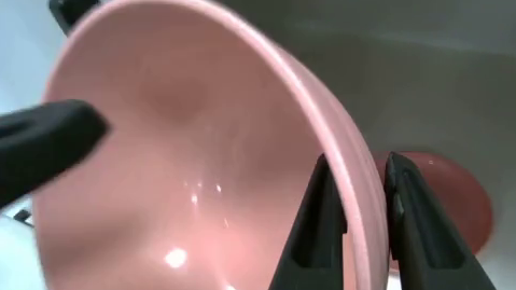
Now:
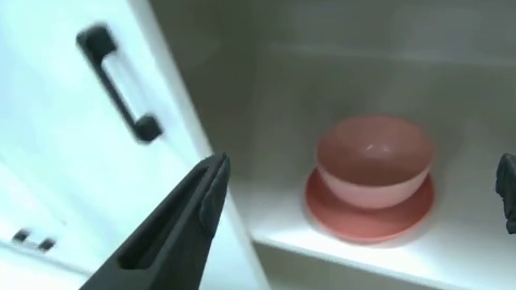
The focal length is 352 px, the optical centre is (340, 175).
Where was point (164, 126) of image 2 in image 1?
hidden
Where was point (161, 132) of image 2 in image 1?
hidden
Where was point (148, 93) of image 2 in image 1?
hidden
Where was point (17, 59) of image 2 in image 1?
out of view
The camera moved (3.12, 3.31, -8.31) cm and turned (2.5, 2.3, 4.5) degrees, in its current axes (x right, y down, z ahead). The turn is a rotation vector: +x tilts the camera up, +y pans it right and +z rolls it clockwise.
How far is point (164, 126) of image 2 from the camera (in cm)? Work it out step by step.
Match in image 1: hidden, so can't triangulate
Estimated depth: about 31.6 cm
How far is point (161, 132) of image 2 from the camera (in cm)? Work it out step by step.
Match in image 1: hidden, so can't triangulate
Estimated depth: about 32.0 cm
